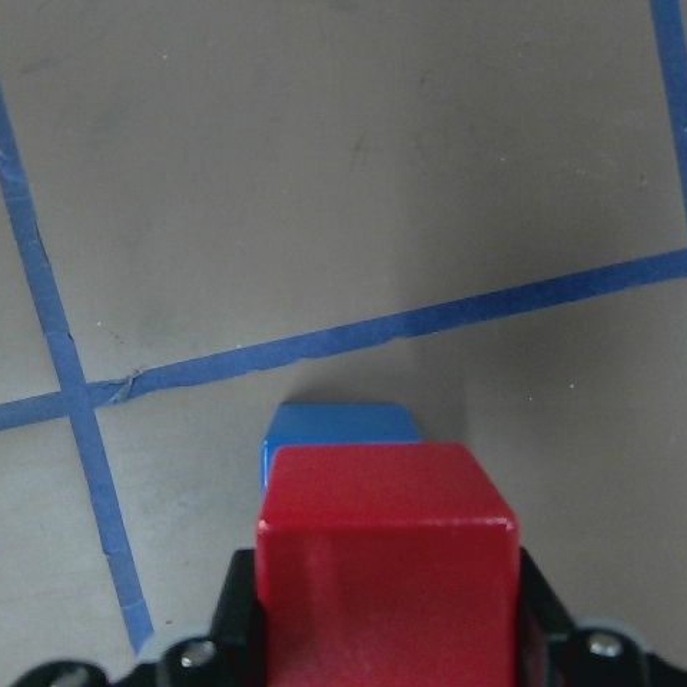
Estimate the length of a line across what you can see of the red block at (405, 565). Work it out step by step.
Physical size ≈ 5.2 cm
Opposite edges: (256, 565), (517, 565)
Size in the image = 517 - 256 = 261 px
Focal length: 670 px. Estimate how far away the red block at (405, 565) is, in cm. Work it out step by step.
Distance from the camera = focal length × physical size / size in the image = 670 × 5.2 / 261 = 13.3 cm
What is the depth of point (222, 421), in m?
0.251
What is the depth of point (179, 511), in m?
0.256
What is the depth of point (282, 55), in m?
0.233
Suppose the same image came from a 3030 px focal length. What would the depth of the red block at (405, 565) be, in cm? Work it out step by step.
Distance from the camera = focal length × physical size / size in the image = 3030 × 5.2 / 261 = 60.4 cm
